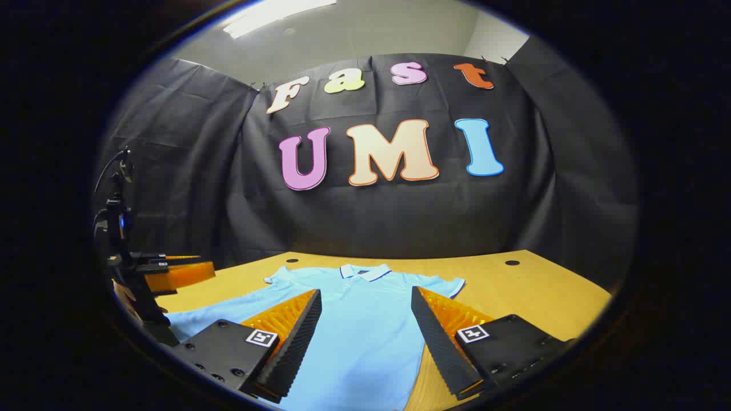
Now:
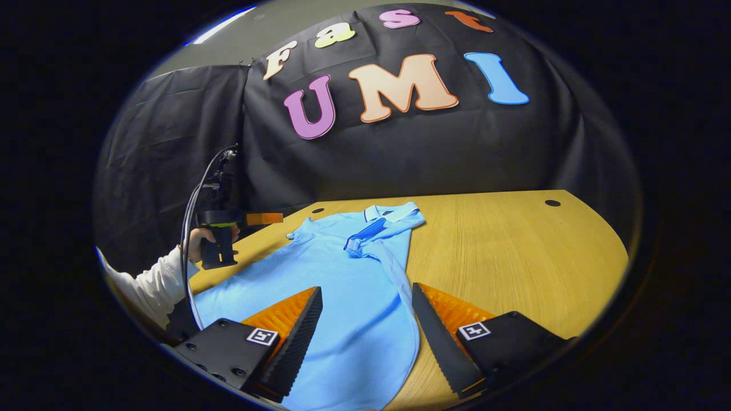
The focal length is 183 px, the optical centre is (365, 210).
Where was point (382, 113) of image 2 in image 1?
[369, 178]
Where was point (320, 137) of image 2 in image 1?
[306, 191]
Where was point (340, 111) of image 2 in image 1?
[330, 168]
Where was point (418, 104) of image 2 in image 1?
[402, 173]
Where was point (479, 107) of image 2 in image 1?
[456, 179]
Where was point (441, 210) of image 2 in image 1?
[412, 272]
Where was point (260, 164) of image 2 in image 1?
[241, 200]
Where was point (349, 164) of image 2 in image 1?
[328, 220]
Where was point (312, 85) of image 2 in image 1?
[310, 135]
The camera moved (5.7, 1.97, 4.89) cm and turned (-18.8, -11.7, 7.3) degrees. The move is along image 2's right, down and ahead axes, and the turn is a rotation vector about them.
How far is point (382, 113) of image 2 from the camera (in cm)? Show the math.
Match in image 1: (369, 178)
Lens distortion: too large to triangulate
Estimated depth ≈ 58.0 cm
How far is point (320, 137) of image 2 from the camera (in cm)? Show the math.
Match in image 1: (306, 191)
Lens distortion: too large to triangulate
Estimated depth ≈ 71.8 cm
